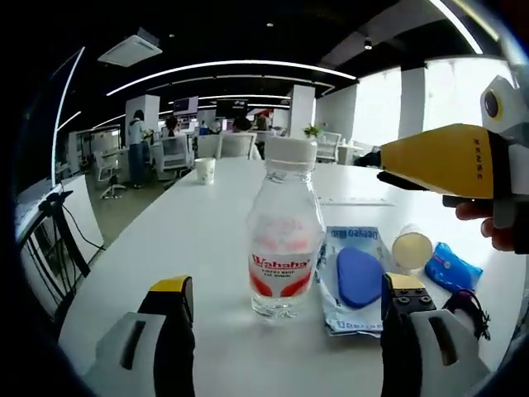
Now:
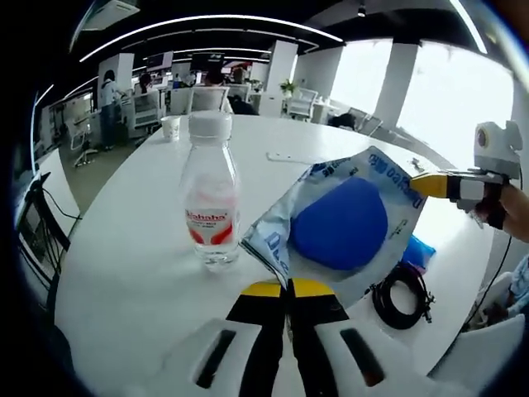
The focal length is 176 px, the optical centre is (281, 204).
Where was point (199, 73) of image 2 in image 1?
[224, 120]
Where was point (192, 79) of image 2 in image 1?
[217, 126]
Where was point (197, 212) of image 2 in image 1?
[271, 258]
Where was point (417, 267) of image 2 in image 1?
[468, 289]
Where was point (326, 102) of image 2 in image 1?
[349, 143]
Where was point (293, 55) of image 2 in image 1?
[312, 99]
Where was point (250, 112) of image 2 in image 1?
hidden
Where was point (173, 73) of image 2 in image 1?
[199, 119]
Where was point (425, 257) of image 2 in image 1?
[473, 279]
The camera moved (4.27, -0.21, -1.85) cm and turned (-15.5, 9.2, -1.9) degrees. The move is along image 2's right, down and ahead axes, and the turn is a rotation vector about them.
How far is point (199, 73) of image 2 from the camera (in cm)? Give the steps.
Match in image 1: (224, 120)
Lens distortion: too large to triangulate
Depth: about 209.7 cm
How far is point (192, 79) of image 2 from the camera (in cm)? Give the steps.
Match in image 1: (217, 126)
Lens distortion: too large to triangulate
Depth: about 261.4 cm
